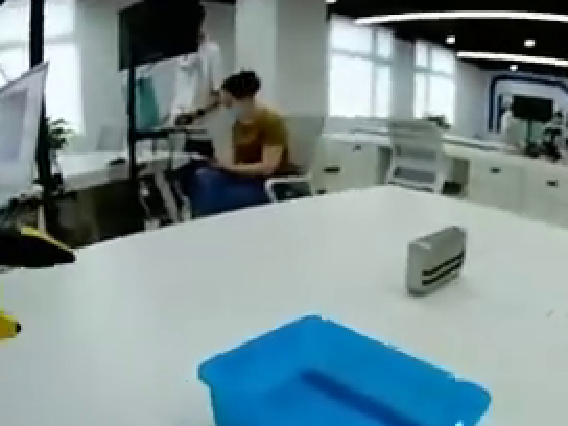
Input: What's the distance to point (351, 11) from the camera position? No need to be exact. Reply in plain English.
Output: Along the camera's viewing axis, point (351, 11) is 5.3 m out.
Input: I'd like to know the distance between point (101, 92) and the container at pixel (343, 414). No need to be exact. Reply in plain English.
Output: distance from point (101, 92) to the container at pixel (343, 414) is roughly 4.5 m
Input: distance from camera to the container at pixel (343, 414)? No need to be exact. Reply in plain English.
Output: The range from the camera to the container at pixel (343, 414) is 0.3 m.
